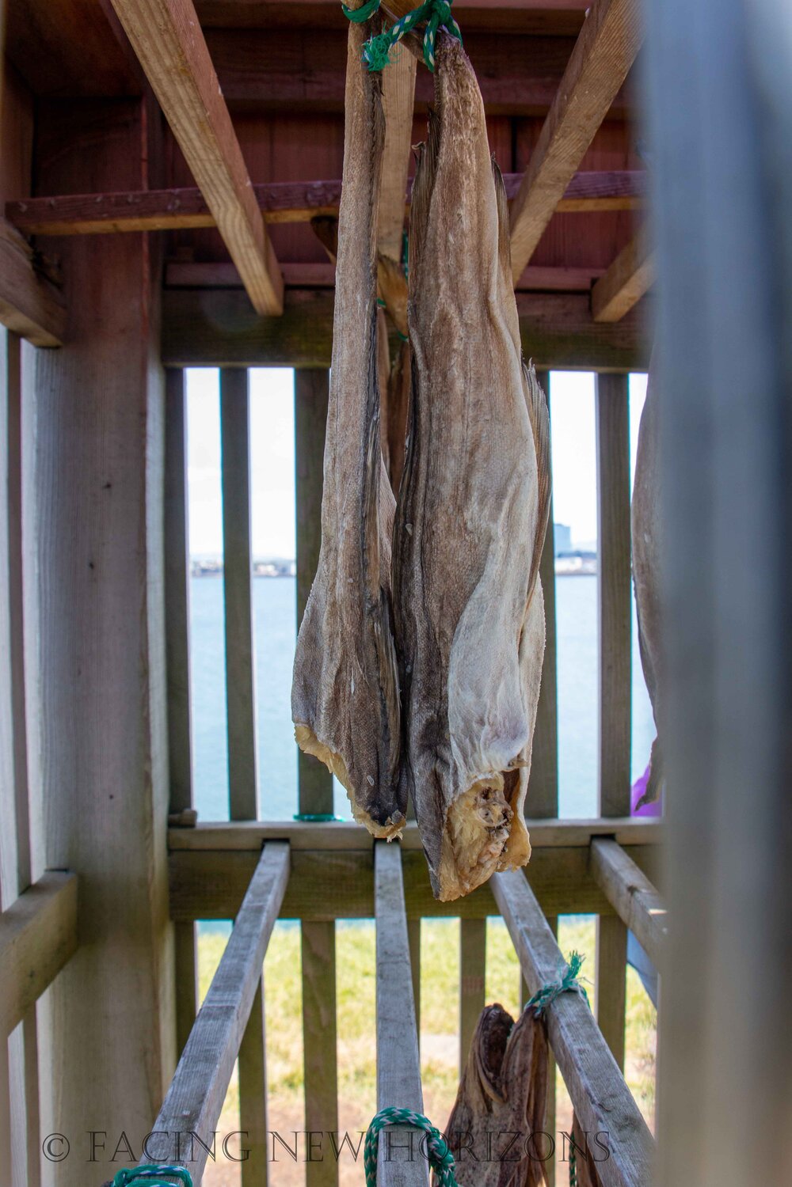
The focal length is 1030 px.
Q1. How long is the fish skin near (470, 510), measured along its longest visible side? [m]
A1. I'd say 0.718m.

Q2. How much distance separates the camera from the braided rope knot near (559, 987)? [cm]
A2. The camera is 118.7cm from the braided rope knot near (559, 987).

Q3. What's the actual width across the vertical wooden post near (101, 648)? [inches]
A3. 6.7in or so.

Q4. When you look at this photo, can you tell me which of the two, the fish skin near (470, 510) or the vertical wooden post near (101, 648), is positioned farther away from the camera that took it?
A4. It would be the vertical wooden post.

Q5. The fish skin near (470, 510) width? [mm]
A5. Around 126mm across.

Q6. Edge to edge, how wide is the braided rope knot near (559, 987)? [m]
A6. Something like 0.048m.

